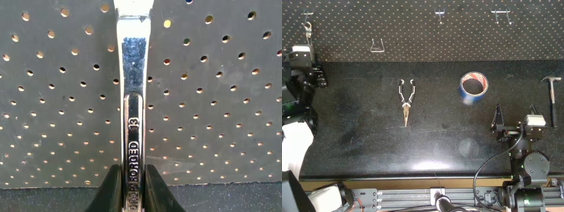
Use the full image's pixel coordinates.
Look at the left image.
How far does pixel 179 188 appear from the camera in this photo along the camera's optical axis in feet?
0.747

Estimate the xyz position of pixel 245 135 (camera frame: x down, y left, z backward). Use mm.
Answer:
(27, -96, -183)

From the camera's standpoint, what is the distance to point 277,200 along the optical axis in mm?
216

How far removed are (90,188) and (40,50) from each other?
173 millimetres

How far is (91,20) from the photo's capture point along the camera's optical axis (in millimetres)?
120

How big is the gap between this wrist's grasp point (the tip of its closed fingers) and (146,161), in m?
0.107

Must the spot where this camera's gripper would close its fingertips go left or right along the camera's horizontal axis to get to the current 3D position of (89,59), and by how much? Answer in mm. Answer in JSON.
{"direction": "left", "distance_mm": 31}

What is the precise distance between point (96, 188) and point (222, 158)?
14.9 cm

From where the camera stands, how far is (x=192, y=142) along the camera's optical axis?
0.187 meters

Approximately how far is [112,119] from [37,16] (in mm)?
95

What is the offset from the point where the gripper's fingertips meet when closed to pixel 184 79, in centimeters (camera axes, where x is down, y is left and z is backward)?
(-5.6, -3.9, -5.1)

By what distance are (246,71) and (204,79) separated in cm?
3.0

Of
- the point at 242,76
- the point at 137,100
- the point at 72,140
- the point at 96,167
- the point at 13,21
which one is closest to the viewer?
the point at 137,100

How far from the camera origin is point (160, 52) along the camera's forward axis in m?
0.134

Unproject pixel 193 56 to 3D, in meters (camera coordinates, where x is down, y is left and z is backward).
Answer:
(-0.035, -0.037, -0.137)

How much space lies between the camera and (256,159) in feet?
0.669

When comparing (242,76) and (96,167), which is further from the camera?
(96,167)

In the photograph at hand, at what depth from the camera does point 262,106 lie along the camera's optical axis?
16.4 centimetres

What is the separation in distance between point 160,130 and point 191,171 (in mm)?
72

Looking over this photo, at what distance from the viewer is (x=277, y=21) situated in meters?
0.125

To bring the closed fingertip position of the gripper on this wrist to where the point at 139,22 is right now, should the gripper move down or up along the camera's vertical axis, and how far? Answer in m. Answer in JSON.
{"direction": "up", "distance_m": 0.068}

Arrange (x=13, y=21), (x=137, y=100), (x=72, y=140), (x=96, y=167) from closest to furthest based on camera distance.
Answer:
(x=137, y=100) < (x=13, y=21) < (x=72, y=140) < (x=96, y=167)

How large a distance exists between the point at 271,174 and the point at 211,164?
72 millimetres

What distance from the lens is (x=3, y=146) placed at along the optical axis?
7.32 inches

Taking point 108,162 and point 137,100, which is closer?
point 137,100

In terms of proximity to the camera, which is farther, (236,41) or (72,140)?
(72,140)

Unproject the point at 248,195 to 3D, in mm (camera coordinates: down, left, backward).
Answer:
(100, -120, -220)
